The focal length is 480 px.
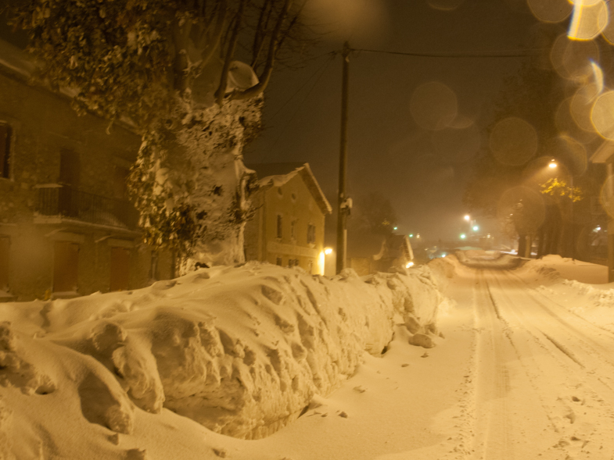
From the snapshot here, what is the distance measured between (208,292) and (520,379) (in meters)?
4.87

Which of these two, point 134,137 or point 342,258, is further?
point 134,137

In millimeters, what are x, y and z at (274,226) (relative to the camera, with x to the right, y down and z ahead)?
(-2164, -214, 32539)

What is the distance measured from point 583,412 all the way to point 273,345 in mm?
3729

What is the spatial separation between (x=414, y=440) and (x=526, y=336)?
7.46 metres

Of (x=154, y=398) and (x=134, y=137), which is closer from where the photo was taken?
(x=154, y=398)

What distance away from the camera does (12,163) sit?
15.3m

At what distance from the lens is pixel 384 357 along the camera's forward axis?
8.07m

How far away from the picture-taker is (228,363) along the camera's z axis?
4.16m

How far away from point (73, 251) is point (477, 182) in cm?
3613

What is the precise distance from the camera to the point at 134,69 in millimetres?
7684

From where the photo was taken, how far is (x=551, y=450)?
447 centimetres

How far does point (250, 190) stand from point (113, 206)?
12.1m

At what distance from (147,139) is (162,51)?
60.4 inches

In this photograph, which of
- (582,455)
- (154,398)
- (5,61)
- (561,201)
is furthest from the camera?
(561,201)

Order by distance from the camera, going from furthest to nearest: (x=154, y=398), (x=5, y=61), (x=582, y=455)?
(x=5, y=61), (x=582, y=455), (x=154, y=398)

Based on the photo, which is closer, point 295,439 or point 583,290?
point 295,439

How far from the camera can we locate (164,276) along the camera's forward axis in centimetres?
2265

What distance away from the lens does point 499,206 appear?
144 feet

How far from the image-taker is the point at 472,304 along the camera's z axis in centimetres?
1820

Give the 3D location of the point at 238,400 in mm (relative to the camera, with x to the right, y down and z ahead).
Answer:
(-580, 1439, 4076)

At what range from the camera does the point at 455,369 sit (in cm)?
778

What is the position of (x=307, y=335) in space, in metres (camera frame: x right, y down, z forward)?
(0.00, 1.21, 5.51)
